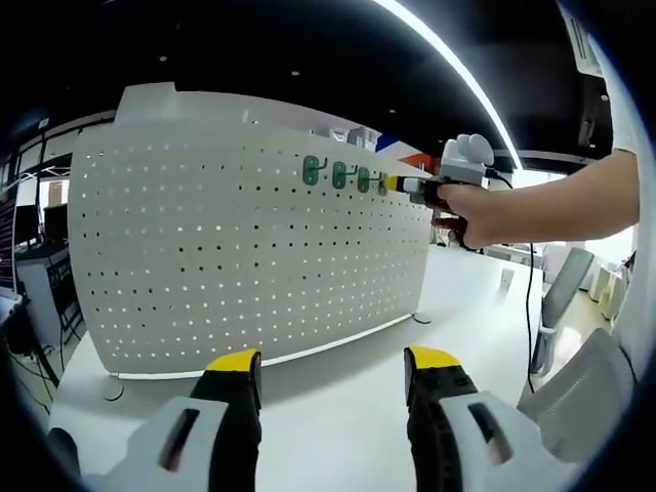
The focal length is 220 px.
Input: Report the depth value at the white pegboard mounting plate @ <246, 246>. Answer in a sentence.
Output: The depth is 27.5cm.
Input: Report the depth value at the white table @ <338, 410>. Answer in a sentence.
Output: The depth is 24.1cm.
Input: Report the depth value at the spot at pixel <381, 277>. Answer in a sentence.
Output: The depth is 43.6cm.
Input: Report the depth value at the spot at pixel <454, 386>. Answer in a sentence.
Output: The depth is 6.4cm.
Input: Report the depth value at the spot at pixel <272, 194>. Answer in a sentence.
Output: The depth is 28.0cm.
